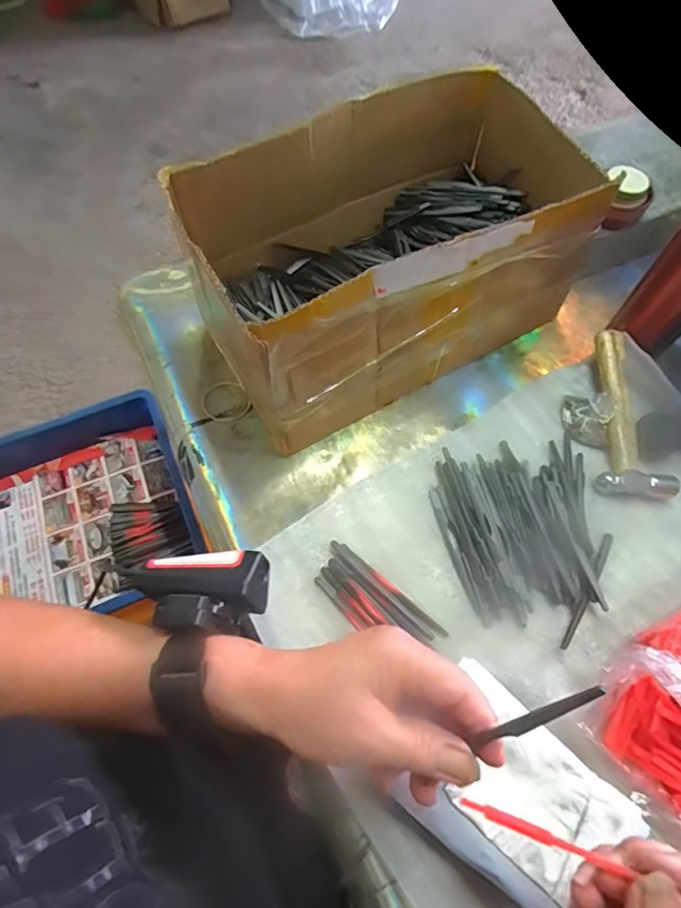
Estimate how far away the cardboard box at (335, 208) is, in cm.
41.2
